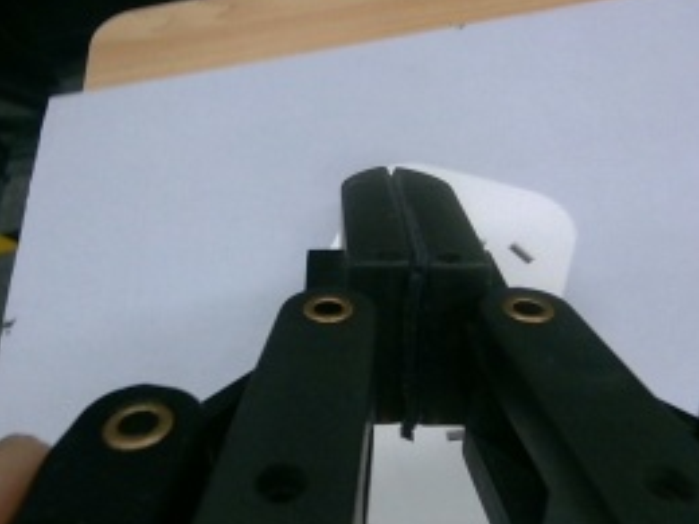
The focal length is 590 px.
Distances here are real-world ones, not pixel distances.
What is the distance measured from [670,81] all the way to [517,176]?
0.288 feet

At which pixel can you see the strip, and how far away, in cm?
[517,227], 17.8 cm

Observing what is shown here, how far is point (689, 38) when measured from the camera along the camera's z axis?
0.859ft

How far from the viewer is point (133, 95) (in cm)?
28.0

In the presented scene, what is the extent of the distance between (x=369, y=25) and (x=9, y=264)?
0.986m

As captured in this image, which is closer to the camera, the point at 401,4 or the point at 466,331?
the point at 466,331

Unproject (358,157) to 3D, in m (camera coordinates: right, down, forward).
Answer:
(0.004, -0.044, 0.241)

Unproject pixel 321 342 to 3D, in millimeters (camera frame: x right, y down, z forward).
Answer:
(-3, 9, 66)

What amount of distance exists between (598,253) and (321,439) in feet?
0.576

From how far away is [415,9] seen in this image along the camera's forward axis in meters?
0.322

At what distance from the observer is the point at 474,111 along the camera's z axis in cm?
25.0

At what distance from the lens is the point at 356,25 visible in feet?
1.056

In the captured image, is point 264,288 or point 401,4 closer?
point 264,288

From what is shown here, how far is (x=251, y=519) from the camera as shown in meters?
0.047

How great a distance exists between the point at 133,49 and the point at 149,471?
334 millimetres

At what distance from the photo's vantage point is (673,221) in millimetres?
209

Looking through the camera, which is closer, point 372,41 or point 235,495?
point 235,495

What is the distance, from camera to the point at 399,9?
32.5 cm
